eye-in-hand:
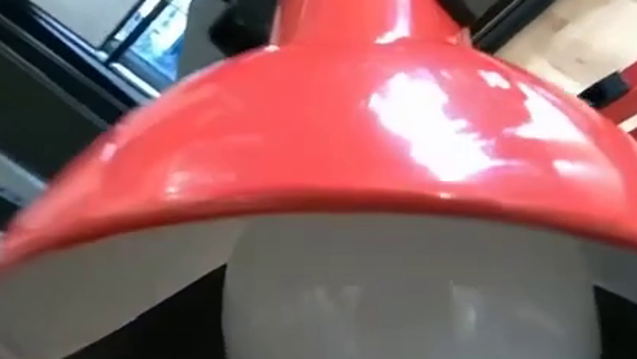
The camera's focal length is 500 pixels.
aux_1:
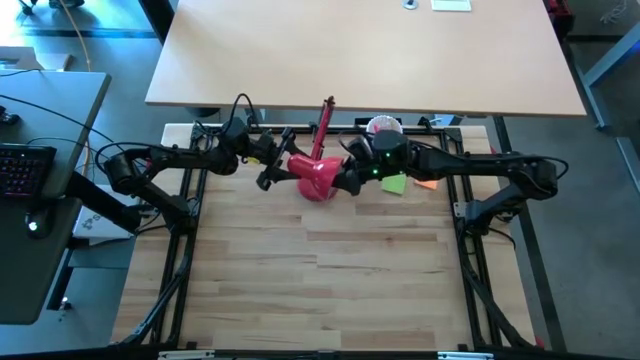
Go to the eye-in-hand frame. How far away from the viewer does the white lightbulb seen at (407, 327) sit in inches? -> 2.5 inches
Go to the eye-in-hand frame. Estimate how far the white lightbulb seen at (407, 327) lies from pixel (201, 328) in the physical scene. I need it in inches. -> 1.2 inches
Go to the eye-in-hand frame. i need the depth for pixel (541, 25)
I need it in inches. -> 19.8 inches
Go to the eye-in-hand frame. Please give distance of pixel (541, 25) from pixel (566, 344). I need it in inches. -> 20.1 inches
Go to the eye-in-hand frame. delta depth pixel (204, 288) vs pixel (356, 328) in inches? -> 0.8 inches
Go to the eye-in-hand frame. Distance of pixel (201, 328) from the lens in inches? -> 2.9 inches
